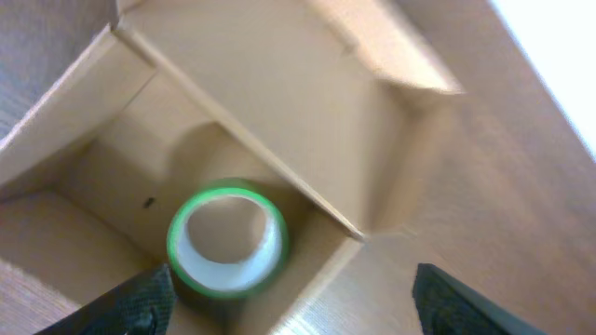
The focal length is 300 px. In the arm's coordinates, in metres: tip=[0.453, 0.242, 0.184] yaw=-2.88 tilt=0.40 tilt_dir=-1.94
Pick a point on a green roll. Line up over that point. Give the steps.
Green roll: at (230, 280)
Going straight down, the gripper lands at: (249, 189)
Offset right in the picture ≈ -0.016 m
Offset up in the picture ≈ -0.078 m
Picture right, in the arm's axes = (cos(yaw), sin(yaw)) = (cos(-2.88), sin(-2.88)) = (-0.966, -0.259)
Picture up, in the arm's axes = (-sin(yaw), cos(yaw)) = (0.259, -0.966)
Move = offset right × picture right + offset up × picture up = -0.016 × (-0.966, -0.259) + (-0.078) × (0.259, -0.966) = (-0.005, 0.079) m
Goal = tip + move = (0.453, 0.242) + (-0.005, 0.079) = (0.448, 0.321) m
Length of the move = √((-0.005)² + 0.079²) = 0.079 m
Already lined up (within 0.02 m)? 0.079 ≥ 0.02, so no
